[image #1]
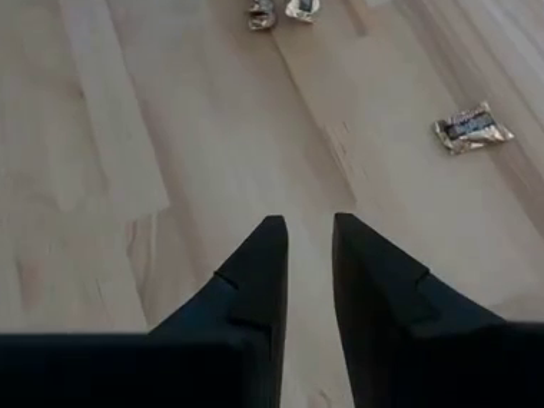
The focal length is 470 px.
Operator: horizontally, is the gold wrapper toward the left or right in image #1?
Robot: right
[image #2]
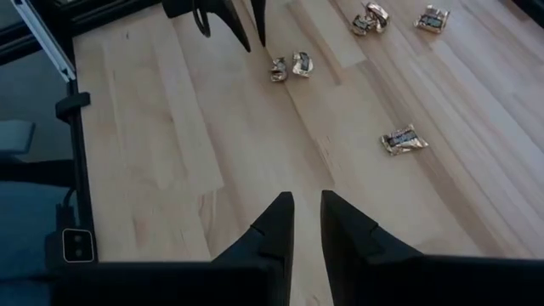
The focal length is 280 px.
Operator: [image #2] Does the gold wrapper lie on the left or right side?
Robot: right
